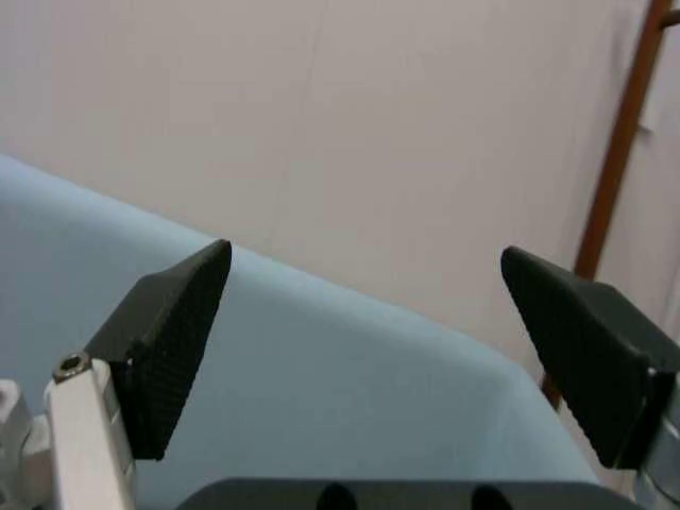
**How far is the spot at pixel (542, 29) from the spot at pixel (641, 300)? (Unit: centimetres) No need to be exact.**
Around 61 cm, point to point.

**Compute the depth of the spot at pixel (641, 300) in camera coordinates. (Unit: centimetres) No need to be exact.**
That's 92 cm.

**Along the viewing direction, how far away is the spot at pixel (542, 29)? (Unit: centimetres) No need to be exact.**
Around 78 cm.

